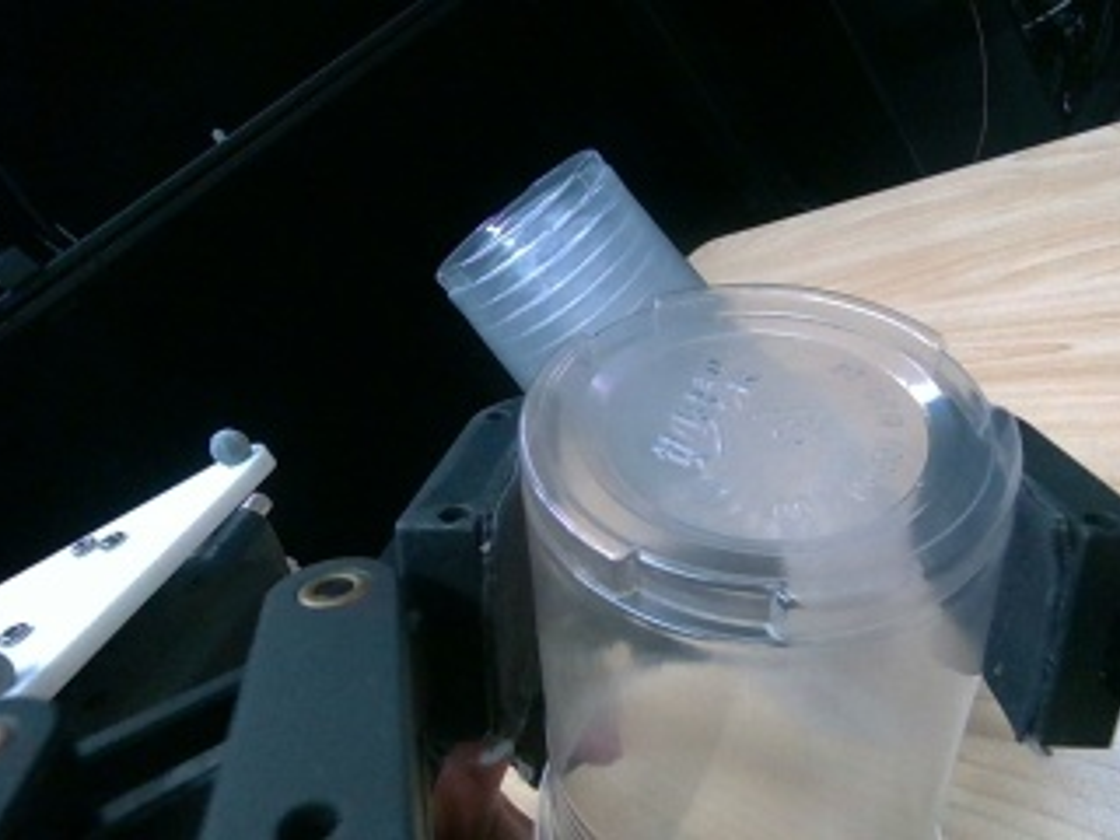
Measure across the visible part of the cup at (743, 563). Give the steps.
Physical size ~ 4.8 cm
Opposite edges: (533, 563), (999, 563)
Size in the image = 999 - 533 = 466 px
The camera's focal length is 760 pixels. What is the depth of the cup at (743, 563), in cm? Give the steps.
Depth = focal length * physical size / size in the image = 760 * 4.8 / 466 = 7.8 cm
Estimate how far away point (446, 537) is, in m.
0.072
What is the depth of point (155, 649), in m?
0.135
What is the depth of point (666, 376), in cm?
9.3
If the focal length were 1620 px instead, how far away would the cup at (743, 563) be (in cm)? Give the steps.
Depth = focal length * physical size / size in the image = 1620 * 4.8 / 466 = 16.7 cm
